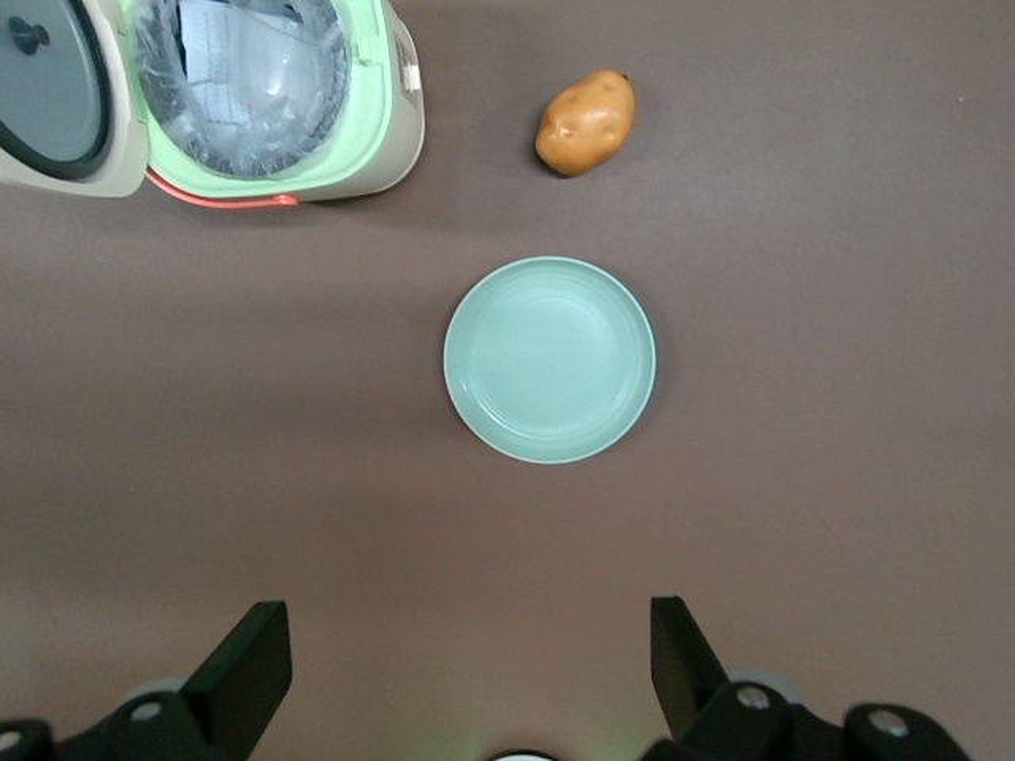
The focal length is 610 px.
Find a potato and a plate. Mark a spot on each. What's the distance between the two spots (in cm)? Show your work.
Potato: at (584, 121), depth: about 49.6 cm
Plate: at (547, 360), depth: about 59.1 cm
Offset across the image: about 19.4 cm
Depth offset = 59.1 - 49.6 = 9.5 cm
Straight-line distance = sqrt(offset across the image^2 + depth offset^2) = sqrt(19.4^2 + 9.5^2) = 21.6 cm
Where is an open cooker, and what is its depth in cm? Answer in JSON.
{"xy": [254, 94], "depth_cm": 38.6}
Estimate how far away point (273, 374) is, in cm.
62.4
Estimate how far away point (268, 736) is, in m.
0.727
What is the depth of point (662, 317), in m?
0.582
